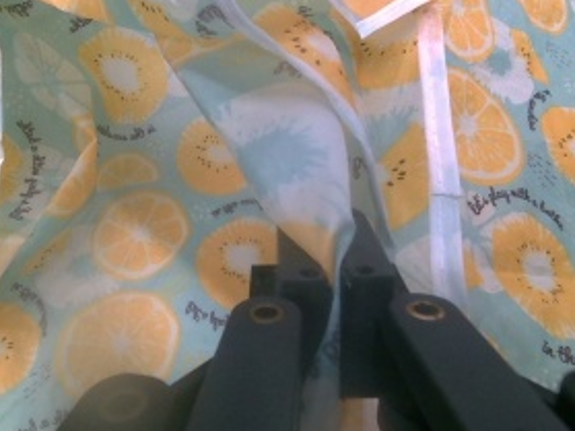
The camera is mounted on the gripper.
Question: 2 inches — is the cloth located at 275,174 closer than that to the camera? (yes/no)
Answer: no

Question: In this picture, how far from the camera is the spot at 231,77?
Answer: 4.5 inches

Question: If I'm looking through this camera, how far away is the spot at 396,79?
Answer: 5.6 inches

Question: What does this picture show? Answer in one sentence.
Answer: A dark two-fingered gripper is pinching a fold of light blue-green, fruit-patterned material with pale edging.

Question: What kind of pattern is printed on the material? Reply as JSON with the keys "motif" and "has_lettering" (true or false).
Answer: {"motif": "fruit slices", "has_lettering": true}

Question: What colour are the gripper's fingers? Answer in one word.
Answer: Black

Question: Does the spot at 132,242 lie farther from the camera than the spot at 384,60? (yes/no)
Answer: yes

